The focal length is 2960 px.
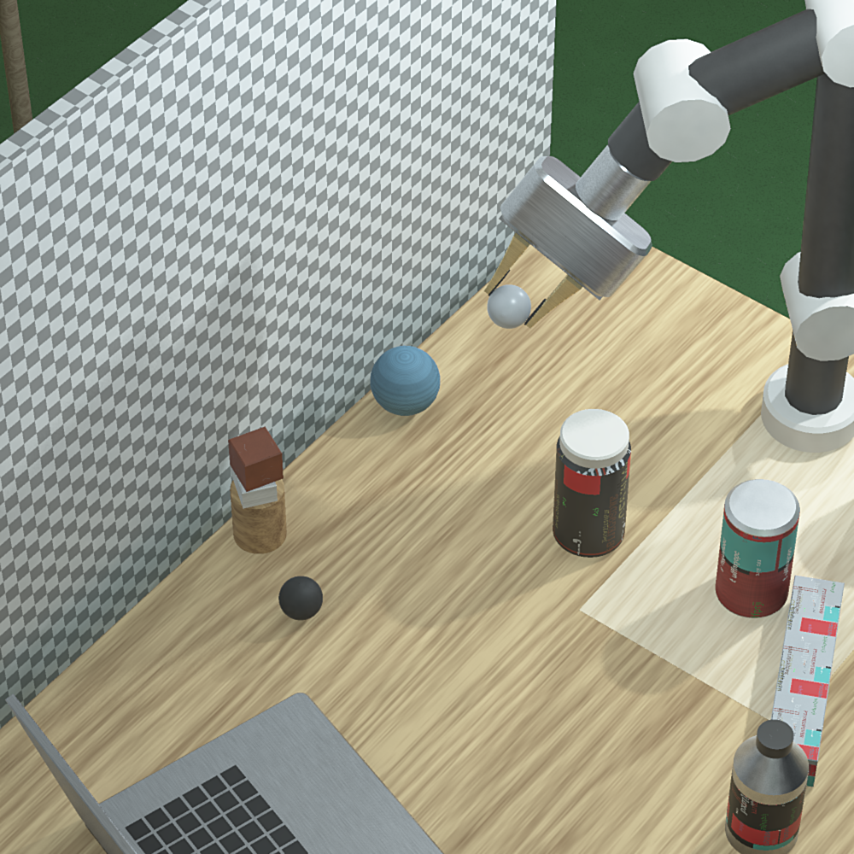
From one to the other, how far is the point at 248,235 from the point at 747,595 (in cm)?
54.4

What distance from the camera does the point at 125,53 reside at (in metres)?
2.35

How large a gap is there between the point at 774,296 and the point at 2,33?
111.0 centimetres

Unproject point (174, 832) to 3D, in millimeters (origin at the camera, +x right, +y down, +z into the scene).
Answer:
(-212, 340, 2487)

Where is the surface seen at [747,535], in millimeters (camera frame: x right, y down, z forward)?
(278, 95, 2572)

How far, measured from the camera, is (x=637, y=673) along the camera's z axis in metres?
2.62

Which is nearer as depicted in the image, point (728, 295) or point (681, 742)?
point (681, 742)

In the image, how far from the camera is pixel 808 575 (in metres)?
2.69

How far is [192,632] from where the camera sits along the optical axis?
8.684 ft

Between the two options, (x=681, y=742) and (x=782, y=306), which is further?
(x=782, y=306)

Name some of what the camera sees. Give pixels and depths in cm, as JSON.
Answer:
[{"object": "ball", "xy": [509, 307], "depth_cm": 264.8}, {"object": "box", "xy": [808, 663], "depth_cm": 257.4}]

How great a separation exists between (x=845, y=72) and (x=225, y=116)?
1.696 feet

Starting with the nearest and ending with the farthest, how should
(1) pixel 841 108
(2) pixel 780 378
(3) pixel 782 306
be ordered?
(1) pixel 841 108 → (2) pixel 780 378 → (3) pixel 782 306

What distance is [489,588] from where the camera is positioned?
8.793 feet

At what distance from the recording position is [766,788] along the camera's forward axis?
241.2cm

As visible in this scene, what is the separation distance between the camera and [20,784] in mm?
2536

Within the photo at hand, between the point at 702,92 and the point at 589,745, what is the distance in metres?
0.57

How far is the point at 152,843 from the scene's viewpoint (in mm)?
2479
